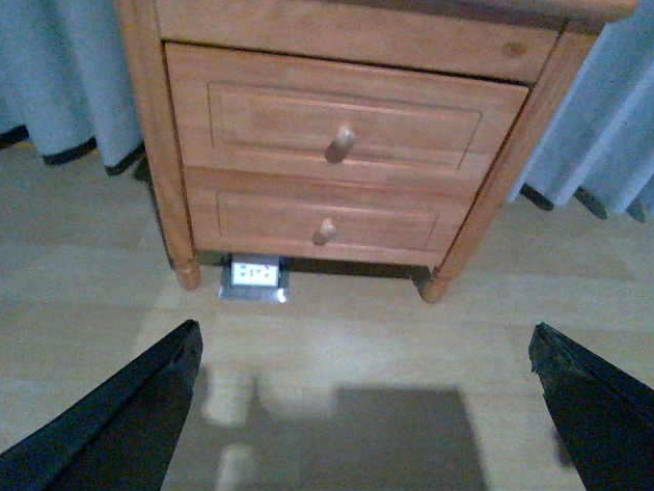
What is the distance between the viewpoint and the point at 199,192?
0.51 m

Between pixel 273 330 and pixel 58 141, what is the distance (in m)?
0.58

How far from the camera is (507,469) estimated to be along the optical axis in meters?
0.55

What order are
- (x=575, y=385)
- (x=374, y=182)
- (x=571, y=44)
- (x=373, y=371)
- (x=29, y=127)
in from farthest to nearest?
(x=29, y=127)
(x=373, y=371)
(x=374, y=182)
(x=571, y=44)
(x=575, y=385)

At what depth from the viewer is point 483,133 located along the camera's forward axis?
0.46 meters

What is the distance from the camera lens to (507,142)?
46.7 centimetres

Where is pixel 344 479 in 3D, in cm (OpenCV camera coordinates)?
(2.2, 29.8, 52.0)

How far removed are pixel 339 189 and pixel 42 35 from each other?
0.59 m

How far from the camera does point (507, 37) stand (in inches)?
15.26

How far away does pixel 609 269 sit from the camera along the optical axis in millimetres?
855

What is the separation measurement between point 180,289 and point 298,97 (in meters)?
0.41

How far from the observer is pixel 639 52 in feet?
2.28

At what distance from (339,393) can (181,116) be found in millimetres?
422

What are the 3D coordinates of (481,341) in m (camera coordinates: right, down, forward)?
(0.258, 0.160, 0.688)

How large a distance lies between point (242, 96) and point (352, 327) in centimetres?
40.3

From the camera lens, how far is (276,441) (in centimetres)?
54.0

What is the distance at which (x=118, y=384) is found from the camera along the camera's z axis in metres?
0.07

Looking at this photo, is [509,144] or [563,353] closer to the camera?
[563,353]

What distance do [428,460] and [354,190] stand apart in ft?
1.22

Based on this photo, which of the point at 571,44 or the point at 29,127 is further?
the point at 29,127

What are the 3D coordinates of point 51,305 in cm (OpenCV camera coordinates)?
(-42.5, 9.3, 63.3)

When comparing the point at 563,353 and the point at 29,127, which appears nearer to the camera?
the point at 563,353

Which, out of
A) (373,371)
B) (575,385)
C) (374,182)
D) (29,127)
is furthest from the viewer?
(29,127)
